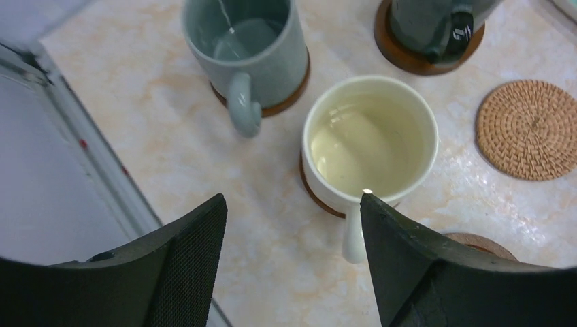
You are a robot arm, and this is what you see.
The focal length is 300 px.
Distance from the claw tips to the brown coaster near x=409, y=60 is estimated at 9 inches.
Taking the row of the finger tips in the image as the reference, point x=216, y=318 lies below it.
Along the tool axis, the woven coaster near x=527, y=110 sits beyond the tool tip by 5 inches.
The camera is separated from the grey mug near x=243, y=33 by 12 inches.
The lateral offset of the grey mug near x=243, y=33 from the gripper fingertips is 2 inches to the left.
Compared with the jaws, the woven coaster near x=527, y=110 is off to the right.
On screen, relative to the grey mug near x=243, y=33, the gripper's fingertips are lower.
